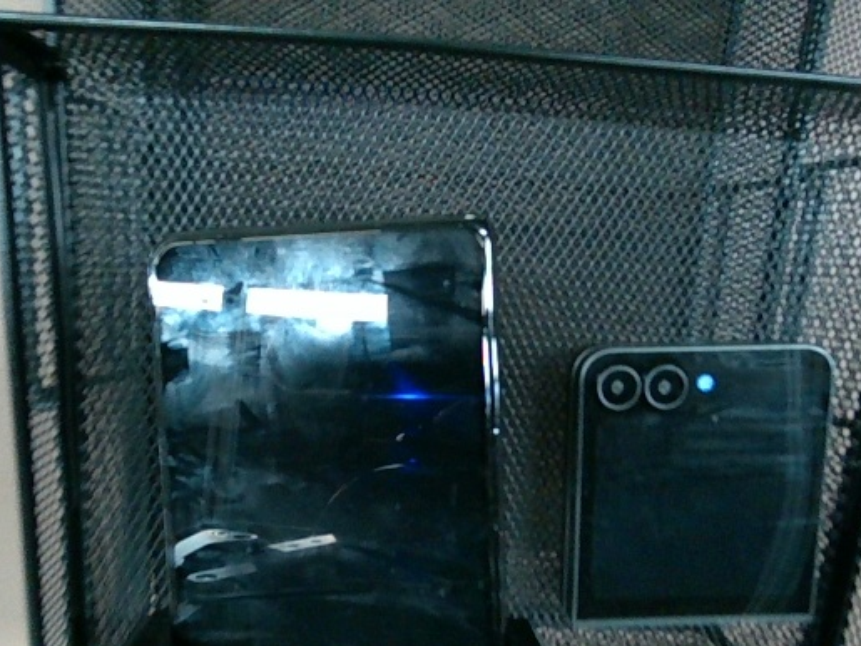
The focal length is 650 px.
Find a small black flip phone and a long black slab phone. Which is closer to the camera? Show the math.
Small black flip phone: at (701, 487), depth: about 18.1 cm
Long black slab phone: at (323, 487), depth: about 13.9 cm
Comparison: 13.9 < 18.1
Closer: long black slab phone
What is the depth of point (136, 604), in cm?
23.7
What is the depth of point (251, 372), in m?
0.138
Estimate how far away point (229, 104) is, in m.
0.223
